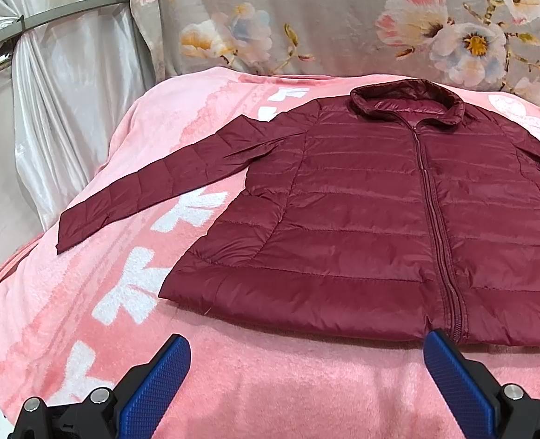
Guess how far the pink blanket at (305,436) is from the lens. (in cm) Close to 15.7 cm.
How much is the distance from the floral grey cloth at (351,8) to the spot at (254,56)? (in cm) It's about 29.8 cm.
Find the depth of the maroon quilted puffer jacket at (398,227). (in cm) Its depth is about 25.8 cm.
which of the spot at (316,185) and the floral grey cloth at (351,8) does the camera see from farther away The floral grey cloth at (351,8) lies farther out.
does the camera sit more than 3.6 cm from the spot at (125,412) Yes.
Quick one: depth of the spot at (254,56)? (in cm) About 70.6 cm from the camera.
